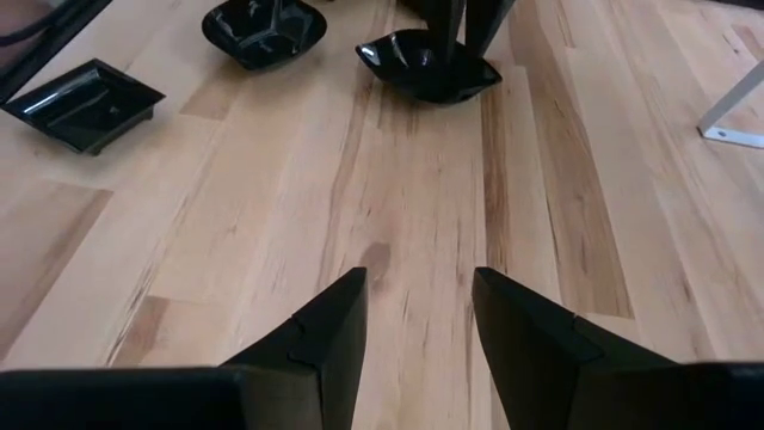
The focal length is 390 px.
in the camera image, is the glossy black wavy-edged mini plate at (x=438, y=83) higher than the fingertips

Yes.

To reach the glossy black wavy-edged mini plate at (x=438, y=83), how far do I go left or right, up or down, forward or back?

Right by 1.0 in, up by 1.9 in, forward by 8.5 in.

